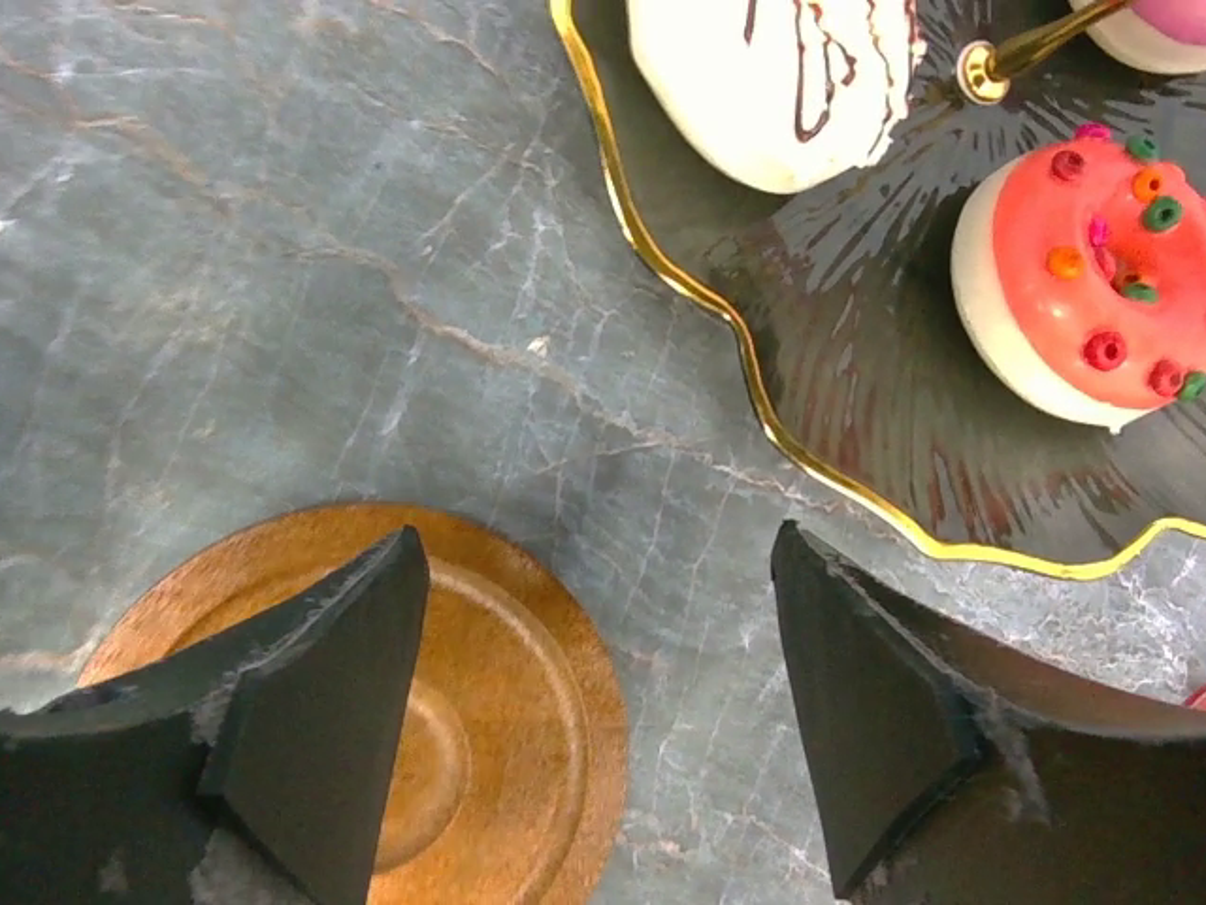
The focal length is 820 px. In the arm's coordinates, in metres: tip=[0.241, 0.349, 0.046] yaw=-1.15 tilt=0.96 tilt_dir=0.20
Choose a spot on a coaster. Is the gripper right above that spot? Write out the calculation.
Coaster: at (511, 698)
Going straight down, the gripper lands at: (557, 537)
Gap right in the picture ≈ -0.011 m
Gap up in the picture ≈ -0.034 m
Picture right, in the arm's axes = (cos(yaw), sin(yaw)) = (cos(-1.15), sin(-1.15)) = (0.408, -0.913)
Picture up, in the arm's axes = (-sin(yaw), cos(yaw)) = (0.913, 0.408)
Move = gap right · picture right + gap up · picture up = -0.011 · (0.408, -0.913) + (-0.034) · (0.913, 0.408) = (-0.036, -0.004) m
Goal = tip + move = (0.241, 0.349) + (-0.036, -0.004) = (0.205, 0.345) m
Distance to move = √((-0.036)² + (-0.004)²) = 0.036 m
Lined up (within 0.02 m)? 0.036 ≥ 0.02, so no
